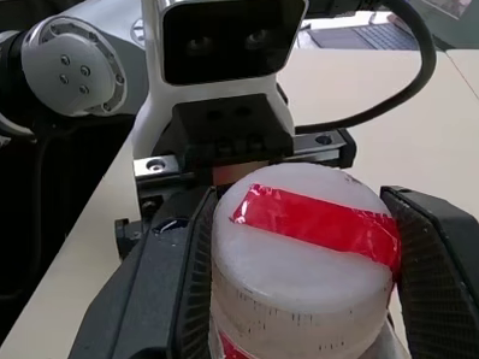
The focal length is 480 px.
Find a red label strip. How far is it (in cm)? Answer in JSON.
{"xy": [331, 225], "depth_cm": 9.0}
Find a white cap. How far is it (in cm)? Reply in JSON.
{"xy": [299, 304], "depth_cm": 8.2}
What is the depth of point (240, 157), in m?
0.150
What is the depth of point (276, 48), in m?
0.138
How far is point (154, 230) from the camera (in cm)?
7.9
